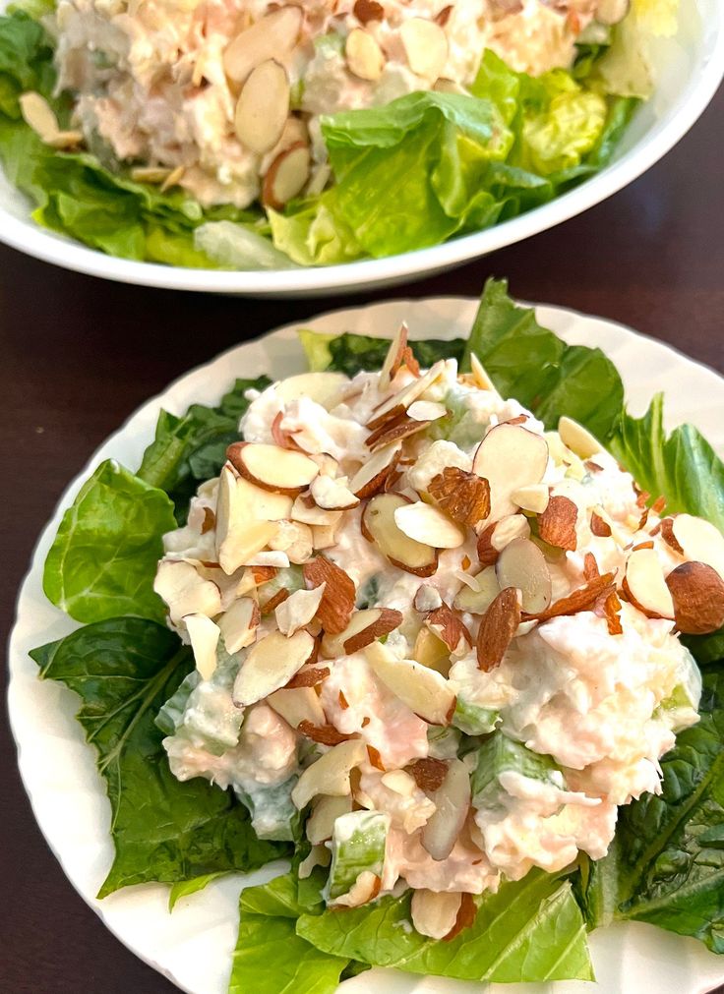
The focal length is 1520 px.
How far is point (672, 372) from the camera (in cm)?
38.9
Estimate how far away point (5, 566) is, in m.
0.41
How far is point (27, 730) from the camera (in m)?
0.34
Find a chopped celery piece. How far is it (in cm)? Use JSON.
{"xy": [356, 849], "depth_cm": 30.7}
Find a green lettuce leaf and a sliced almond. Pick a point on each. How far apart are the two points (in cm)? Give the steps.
Green lettuce leaf: pixel (479, 950), depth ≈ 31.3 cm
Sliced almond: pixel (448, 811), depth ≈ 31.2 cm
Offset in the image plane ≈ 2.9 cm
Depth offset = 31.3 - 31.2 = 0.1 cm
Straight-line distance = √(offset in the image plane² + depth offset²) = √(2.9² + 0.1²) = 2.9 cm
